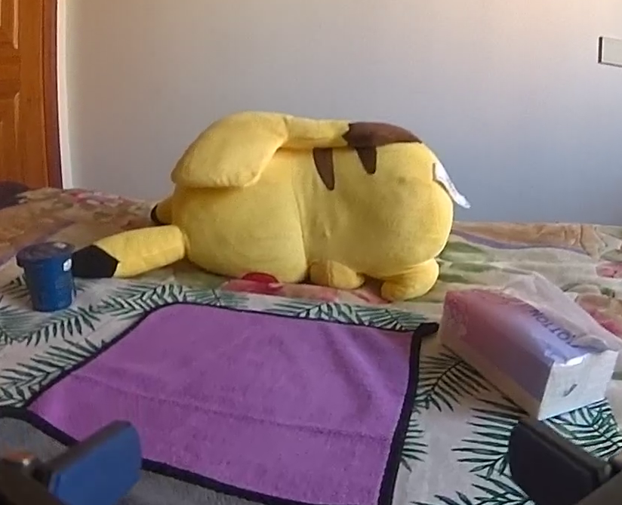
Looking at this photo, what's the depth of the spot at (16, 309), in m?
Maybe 0.577 m.
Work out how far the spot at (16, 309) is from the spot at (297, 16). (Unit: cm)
Somewhere around 136.7 cm.
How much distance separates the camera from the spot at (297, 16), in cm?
Depth: 164.6 cm.
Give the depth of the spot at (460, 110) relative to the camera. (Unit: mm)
Depth: 1609 mm.
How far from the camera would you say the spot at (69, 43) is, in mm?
Roughly 1861 mm.
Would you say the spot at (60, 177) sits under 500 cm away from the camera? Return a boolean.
true
